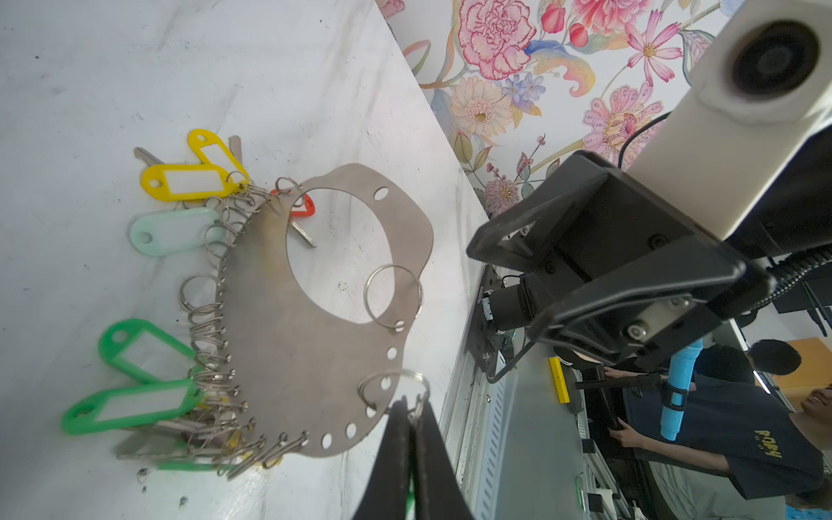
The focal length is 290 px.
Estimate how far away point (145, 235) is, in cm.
16.5
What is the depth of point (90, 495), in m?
0.123
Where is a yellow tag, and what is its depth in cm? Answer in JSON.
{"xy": [171, 183], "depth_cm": 18.3}
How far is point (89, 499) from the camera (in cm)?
12.3
